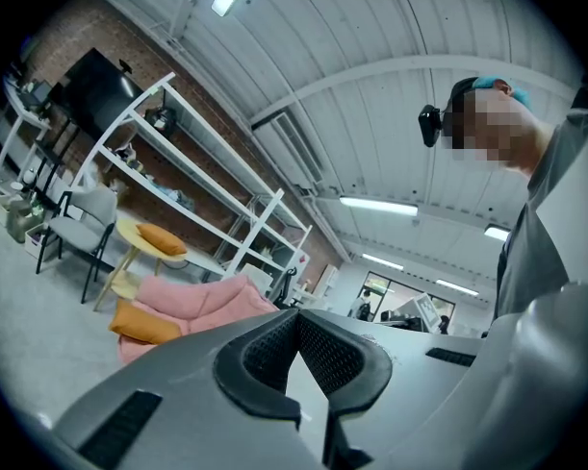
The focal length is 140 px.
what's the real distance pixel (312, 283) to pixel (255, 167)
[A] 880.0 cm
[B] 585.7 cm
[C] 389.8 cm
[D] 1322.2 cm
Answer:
C
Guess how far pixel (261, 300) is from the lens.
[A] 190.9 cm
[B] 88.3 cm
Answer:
B
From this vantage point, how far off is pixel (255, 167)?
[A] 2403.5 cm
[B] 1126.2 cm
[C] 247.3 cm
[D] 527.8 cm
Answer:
C
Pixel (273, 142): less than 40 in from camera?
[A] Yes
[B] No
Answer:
B
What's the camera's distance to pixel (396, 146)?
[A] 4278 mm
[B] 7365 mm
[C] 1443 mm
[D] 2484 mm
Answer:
C
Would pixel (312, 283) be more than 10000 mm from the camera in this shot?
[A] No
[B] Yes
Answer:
A
